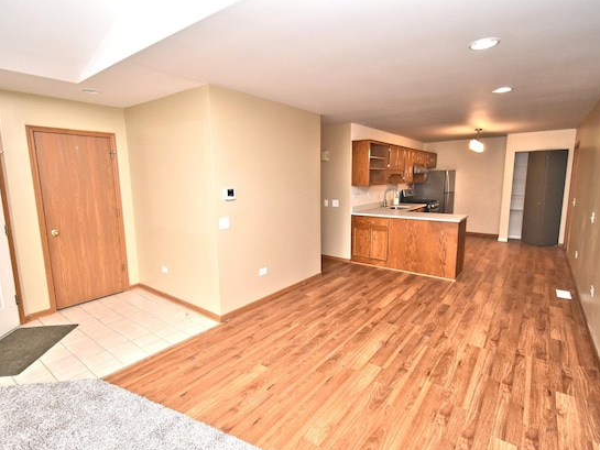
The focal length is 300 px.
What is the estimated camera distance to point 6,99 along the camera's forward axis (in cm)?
308

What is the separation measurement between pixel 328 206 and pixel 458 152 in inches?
175

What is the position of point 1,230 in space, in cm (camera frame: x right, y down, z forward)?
(-301, 5, 304)

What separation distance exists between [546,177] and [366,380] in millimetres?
6485

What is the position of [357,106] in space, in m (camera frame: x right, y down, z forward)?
(0.74, -1.53, 3.89)

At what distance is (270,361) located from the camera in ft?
8.51

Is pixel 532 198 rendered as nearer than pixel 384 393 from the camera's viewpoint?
No

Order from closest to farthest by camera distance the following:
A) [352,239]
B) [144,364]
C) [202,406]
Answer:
[202,406]
[144,364]
[352,239]

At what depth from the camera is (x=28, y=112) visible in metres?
3.23

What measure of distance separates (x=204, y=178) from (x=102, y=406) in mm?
2057

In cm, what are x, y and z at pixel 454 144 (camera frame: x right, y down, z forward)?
(401, -210, 787)

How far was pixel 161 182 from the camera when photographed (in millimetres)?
3655

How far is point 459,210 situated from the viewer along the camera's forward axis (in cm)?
799

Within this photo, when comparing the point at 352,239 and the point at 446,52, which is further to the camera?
the point at 352,239

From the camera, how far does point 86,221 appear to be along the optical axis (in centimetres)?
376

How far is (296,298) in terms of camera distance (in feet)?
12.9

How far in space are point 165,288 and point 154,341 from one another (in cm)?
108

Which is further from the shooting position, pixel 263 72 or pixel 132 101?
pixel 132 101

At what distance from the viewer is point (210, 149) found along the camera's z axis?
3036mm

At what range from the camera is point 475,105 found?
12.8 feet

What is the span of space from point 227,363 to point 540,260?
5.74 m

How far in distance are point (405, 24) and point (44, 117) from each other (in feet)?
12.5

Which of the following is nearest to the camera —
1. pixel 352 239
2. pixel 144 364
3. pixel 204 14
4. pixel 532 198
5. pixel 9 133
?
pixel 204 14
